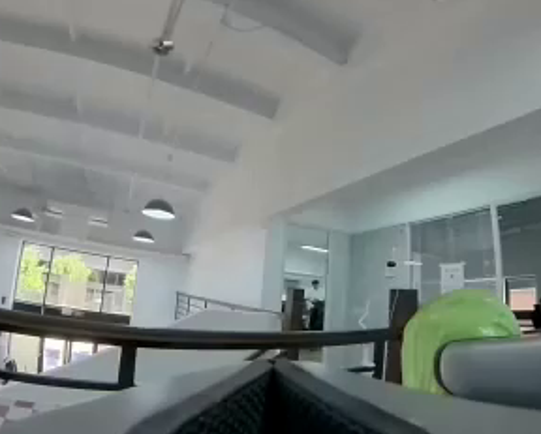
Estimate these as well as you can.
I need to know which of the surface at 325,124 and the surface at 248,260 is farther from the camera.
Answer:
The surface at 248,260
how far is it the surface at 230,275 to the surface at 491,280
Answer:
3.80 m
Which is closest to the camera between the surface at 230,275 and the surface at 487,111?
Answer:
The surface at 487,111
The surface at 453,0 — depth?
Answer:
1.60 m
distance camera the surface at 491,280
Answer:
2.80 m
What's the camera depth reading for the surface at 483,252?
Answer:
2.95 m
